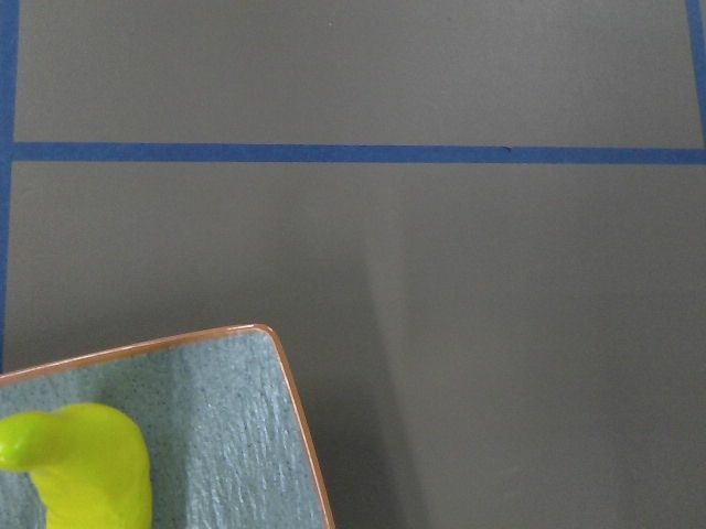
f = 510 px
Depth reading at the surface at (x=406, y=313) (cm)? Number only.
27.9
I need to know: is the surface at (x=393, y=402) over 50 cm from the camera? (Y/N)
N.
Which sits closer to the camera, the surface at (x=81, y=132) or the surface at (x=575, y=42), in this frame?
surface at (x=81, y=132)
Is the surface at (x=202, y=82) less than 14 cm away from where the picture was taken? (Y/N)
N.
When you look at this photo, can you tell me which of the two, the surface at (x=687, y=68) or the surface at (x=153, y=301), is positioned farther away from the camera that took it?
surface at (x=687, y=68)
